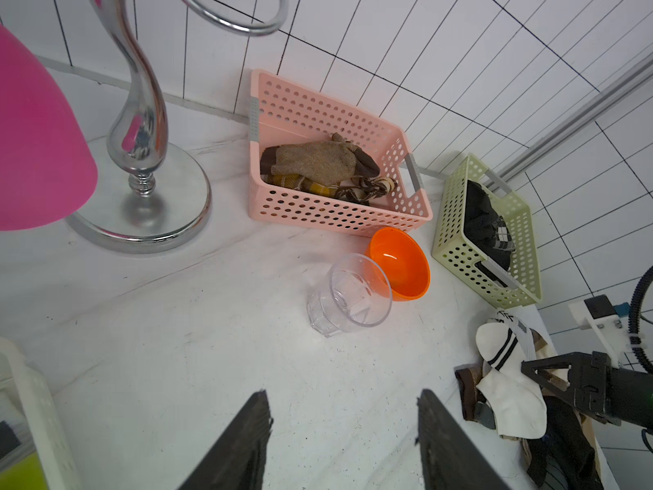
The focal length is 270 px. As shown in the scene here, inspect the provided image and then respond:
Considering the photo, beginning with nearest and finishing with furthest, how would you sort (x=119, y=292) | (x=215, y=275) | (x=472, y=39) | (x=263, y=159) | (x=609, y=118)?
(x=119, y=292) → (x=215, y=275) → (x=263, y=159) → (x=472, y=39) → (x=609, y=118)

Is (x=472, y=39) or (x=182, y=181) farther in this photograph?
(x=472, y=39)

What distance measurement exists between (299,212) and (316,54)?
244 millimetres

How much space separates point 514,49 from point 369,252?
43.5cm

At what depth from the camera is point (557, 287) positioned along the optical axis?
0.657m

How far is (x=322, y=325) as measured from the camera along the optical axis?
1.097 feet

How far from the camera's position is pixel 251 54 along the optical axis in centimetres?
41.6

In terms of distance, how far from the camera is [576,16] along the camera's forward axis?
1.440 ft

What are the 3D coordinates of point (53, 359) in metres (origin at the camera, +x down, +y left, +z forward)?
(0.091, 0.231, 0.239)

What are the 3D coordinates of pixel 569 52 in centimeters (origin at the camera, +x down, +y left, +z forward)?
(-33.2, -44.8, 49.3)

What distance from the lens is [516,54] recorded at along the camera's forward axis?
0.482 meters

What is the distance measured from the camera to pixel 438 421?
0.247 ft

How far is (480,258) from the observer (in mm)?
483

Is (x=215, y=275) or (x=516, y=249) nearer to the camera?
(x=215, y=275)

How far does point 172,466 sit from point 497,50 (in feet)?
2.294

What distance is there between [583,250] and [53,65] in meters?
0.995

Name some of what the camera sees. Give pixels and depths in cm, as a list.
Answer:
- pink basket [310, 110]: 47.6 cm
- pale green basket [450, 224]: 52.9 cm

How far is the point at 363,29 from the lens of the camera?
41.2cm
